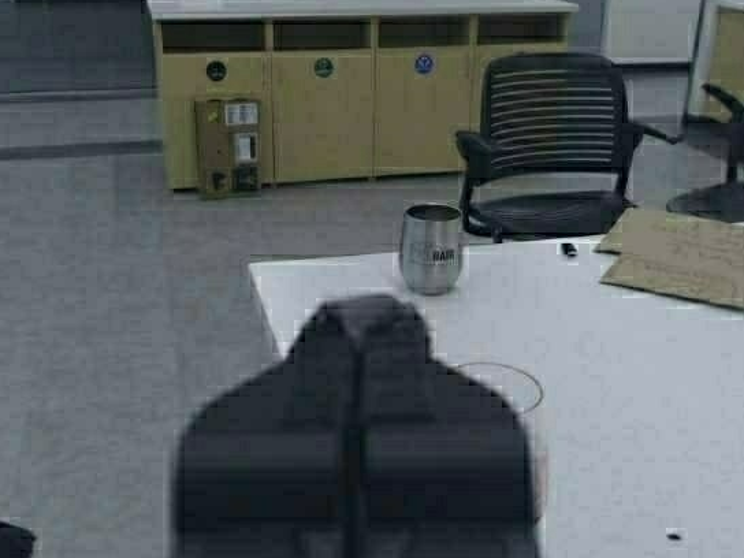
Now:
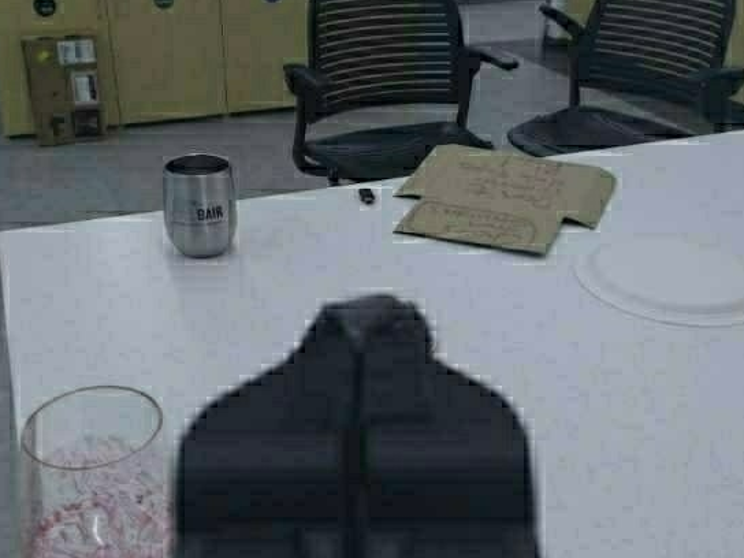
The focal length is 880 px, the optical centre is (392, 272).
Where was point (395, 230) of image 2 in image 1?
[602, 281]
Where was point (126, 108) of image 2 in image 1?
[280, 168]
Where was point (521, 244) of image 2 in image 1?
[727, 299]
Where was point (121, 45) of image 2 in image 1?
[281, 109]
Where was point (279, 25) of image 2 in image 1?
[428, 95]
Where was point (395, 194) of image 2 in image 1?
[594, 250]
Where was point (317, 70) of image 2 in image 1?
[489, 137]
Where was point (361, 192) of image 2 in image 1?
[564, 246]
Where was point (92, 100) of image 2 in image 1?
[251, 159]
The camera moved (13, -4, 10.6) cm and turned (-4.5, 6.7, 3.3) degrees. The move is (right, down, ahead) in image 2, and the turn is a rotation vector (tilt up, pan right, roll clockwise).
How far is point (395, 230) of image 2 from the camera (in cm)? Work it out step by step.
Same point in image 1: (602, 281)
Lens distortion: small
Without the rotation = (602, 281) rotated by (4.5, -6.7, -3.3) degrees = (494, 203)
Disparity in x = 494 − 395 = 99 px
Pixels from centre = 494 − 392 = 102 px
Depth = (focal length × move right − pixels from centre × move ahead) / disparity = (880 × 13 − 102 × 10.6) / 99 = (11440 − 1081.2) / 99 = 10358.8 / 99 = 104.6 cm
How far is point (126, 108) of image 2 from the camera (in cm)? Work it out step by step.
Same point in image 1: (280, 168)
Lens distortion: small
Without the rotation = (280, 168) rotated by (4.5, -6.7, -3.3) degrees = (163, 104)
Disparity in x = 163 − 126 = 37 px
Pixels from centre = 163 − 392 = -229 px
Depth = (focal length × move right − pixels from centre × move ahead) / disparity = (880 × 13 − (-229) × 10.6) / 37 = (11440 − (-2427.4)) / 37 = 13867.4 / 37 = 374.8 cm
